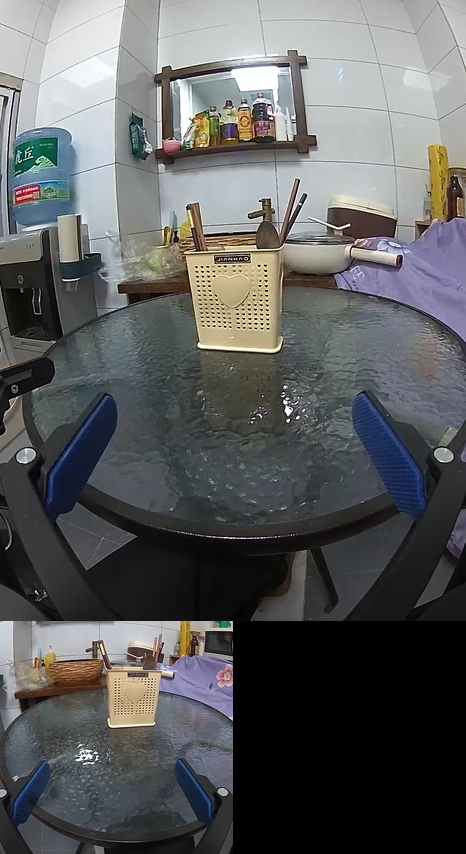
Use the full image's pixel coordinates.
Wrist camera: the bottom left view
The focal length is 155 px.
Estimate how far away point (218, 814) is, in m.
0.049
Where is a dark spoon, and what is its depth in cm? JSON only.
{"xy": [149, 662], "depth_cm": 39.3}
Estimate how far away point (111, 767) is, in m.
0.276
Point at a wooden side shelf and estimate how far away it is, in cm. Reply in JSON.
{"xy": [52, 690], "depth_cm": 85.7}
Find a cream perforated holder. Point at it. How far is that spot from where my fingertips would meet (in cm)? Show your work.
Where the fingertips would meet: pixel (112, 756), depth ≈ 13.1 cm
Cream perforated holder: pixel (133, 698), depth ≈ 39.1 cm
Ahead = object depth − fingertip depth = 39.1 − 13.1 = 26.0 cm
Right of the fingertips ≈ 5.1 cm
Down from the fingertips ≈ -7.9 cm
Total distance = √(ahead² + right² + down²) = √(26.0² + 5.1² + (-7.9)²) = 27.6 cm
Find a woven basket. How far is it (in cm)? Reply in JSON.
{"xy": [75, 671], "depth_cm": 87.9}
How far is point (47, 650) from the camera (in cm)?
115.6
